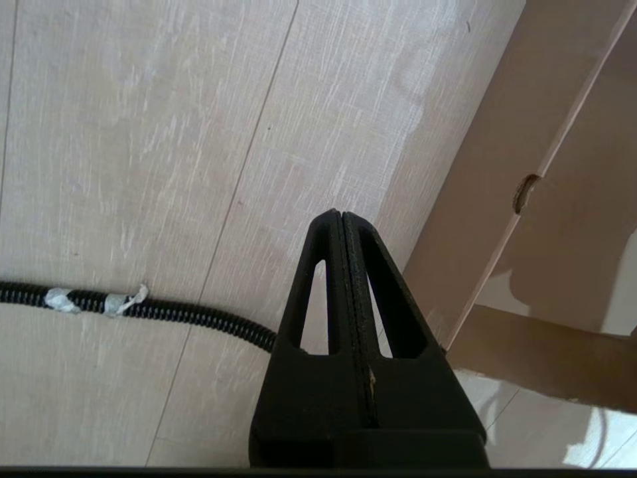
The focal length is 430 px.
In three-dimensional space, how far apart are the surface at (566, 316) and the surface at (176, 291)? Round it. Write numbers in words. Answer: seventeen inches
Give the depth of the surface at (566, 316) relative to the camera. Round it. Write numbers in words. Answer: nineteen inches
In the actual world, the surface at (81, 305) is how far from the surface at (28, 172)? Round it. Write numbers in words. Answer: six inches
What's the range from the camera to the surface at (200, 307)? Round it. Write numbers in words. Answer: eighteen inches
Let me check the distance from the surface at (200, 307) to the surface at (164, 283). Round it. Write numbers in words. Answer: two inches
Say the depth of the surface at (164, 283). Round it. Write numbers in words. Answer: eighteen inches
